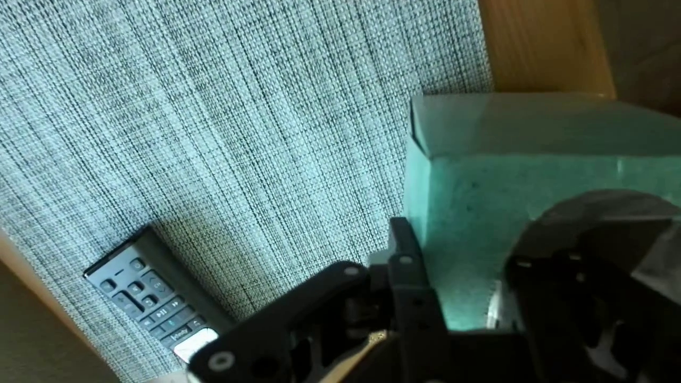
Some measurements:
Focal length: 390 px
Operator: Report the depth value at the spot at x=474, y=300.
Robot: roughly 0.100 meters
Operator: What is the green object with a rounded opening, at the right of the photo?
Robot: It is a box, seen close to the gripper.
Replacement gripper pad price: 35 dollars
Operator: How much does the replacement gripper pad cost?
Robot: The replacement gripper pad costs 35 dollars.
Operator: What's the z-distance of the box seen at x=474, y=186 from the camera?
Robot: roughly 0.123 meters
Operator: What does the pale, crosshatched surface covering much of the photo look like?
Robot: It looks like a woven fabric mat in pale grey-blue with dark threads.
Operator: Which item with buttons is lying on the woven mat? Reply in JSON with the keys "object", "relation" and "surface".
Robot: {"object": "remote control", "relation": "on", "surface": "woven mat"}
